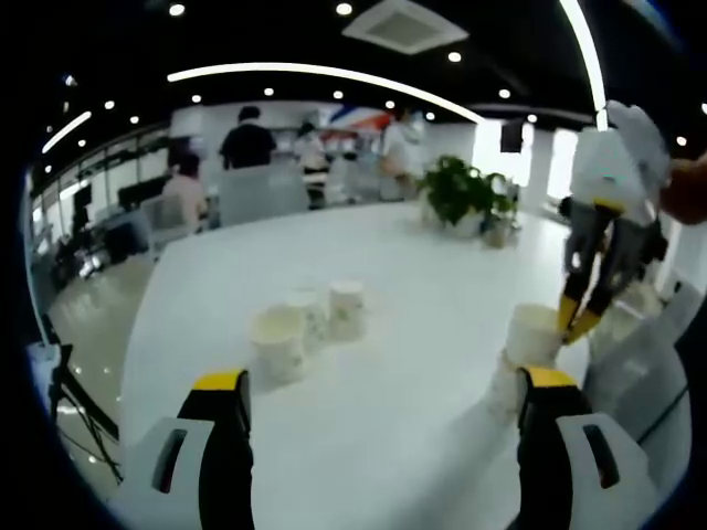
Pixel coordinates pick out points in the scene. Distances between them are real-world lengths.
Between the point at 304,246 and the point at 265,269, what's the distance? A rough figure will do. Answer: Looks like 17 cm.
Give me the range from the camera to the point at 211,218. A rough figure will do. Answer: Close to 174 cm.
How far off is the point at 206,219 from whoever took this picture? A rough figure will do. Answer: Roughly 167 cm.
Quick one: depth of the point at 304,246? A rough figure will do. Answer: Around 69 cm.
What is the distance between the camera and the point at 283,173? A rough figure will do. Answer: Looks like 102 cm.
